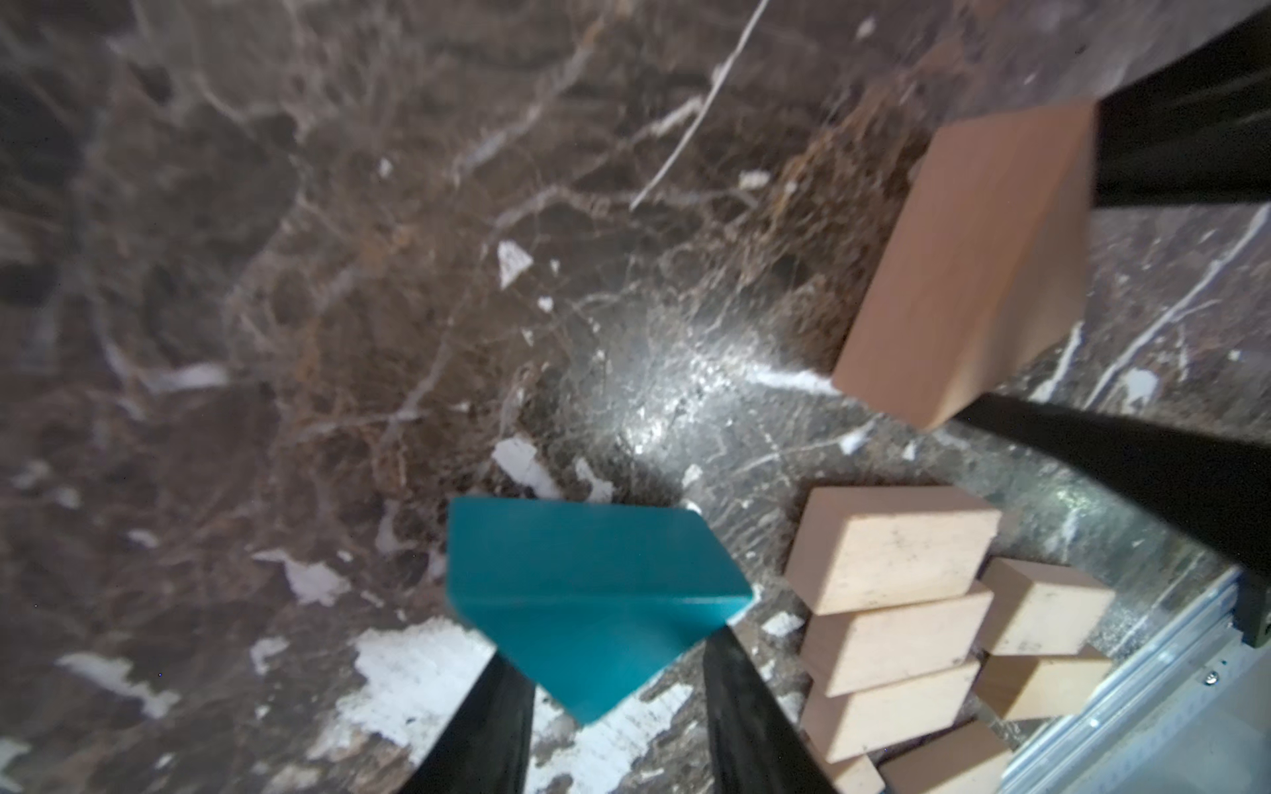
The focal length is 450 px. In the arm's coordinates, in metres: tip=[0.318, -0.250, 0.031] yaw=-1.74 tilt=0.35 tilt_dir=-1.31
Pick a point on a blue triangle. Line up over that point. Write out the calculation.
Blue triangle: pixel (590, 590)
Where the gripper would land: (621, 648)
Gap right in the picture ~ -0.010 m
Gap up in the picture ~ 0.028 m
Picture right, in the arm's axes = (cos(yaw), sin(yaw)) = (cos(-1.74), sin(-1.74)) = (-0.168, -0.986)
Picture up, in the arm's axes = (-sin(yaw), cos(yaw)) = (0.986, -0.168)
Move = gap right * picture right + gap up * picture up = -0.010 * (-0.168, -0.986) + 0.028 * (0.986, -0.168) = (0.029, 0.005) m
New position = tip + move = (0.318, -0.250) + (0.029, 0.005) = (0.347, -0.245) m
Length of the move = sqrt(0.029**2 + 0.005**2) = 0.029 m
Lined up before moving (within 0.02 m)? 0.029 >= 0.02, so no
